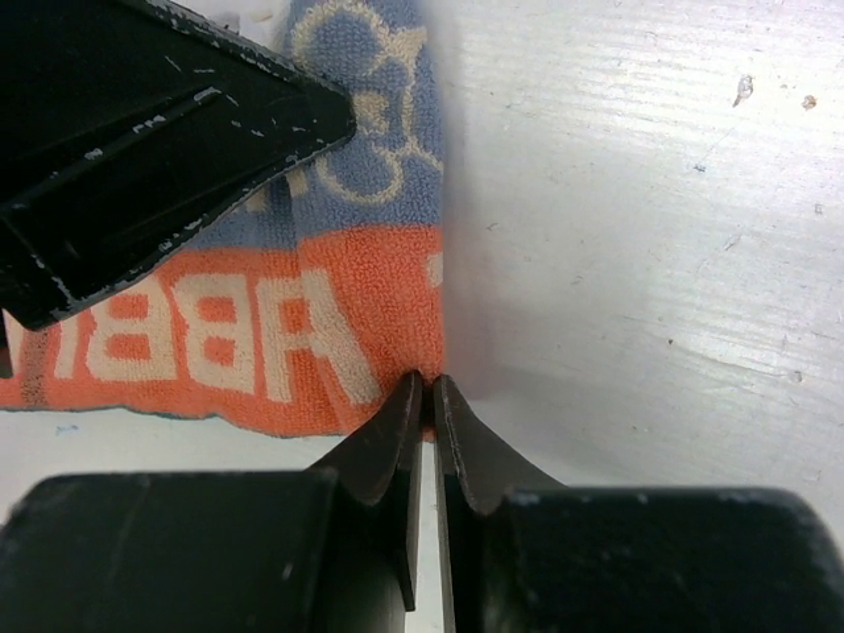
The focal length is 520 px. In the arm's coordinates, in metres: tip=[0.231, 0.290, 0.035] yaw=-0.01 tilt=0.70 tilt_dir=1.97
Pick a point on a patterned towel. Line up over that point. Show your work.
Patterned towel: pixel (280, 326)
Going straight down, the gripper lands at: (454, 359)
Gap right in the picture ≈ -0.052 m
Gap up in the picture ≈ 0.012 m
Picture right, in the arm's axes = (cos(yaw), sin(yaw)) = (cos(-0.01), sin(-0.01)) = (1.000, -0.010)
Picture up, in the arm's axes = (-sin(yaw), cos(yaw)) = (0.010, 1.000)
Move = gap right × picture right + gap up × picture up = -0.052 × (1.000, -0.010) + 0.012 × (0.010, 1.000) = (-0.052, 0.013) m
Goal = tip + move = (0.231, 0.290) + (-0.052, 0.013) = (0.179, 0.303) m
Length of the move = √((-0.052)² + 0.013²) = 0.054 m
Lined up to begin with (within 0.02 m)? 0.054 ≥ 0.02, so no
